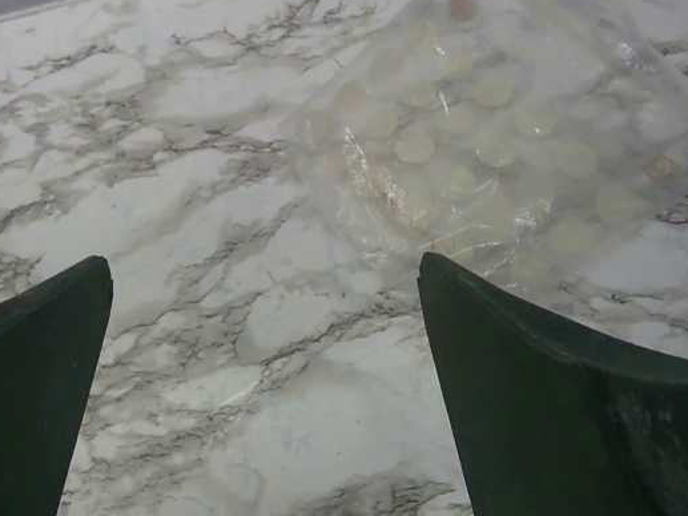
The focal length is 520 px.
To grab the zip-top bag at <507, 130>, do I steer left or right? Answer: Right.
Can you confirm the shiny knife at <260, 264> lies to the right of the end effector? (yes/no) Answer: Can't see any shiny knife.
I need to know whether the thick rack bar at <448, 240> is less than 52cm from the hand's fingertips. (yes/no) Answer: Thick rack bar not visible.
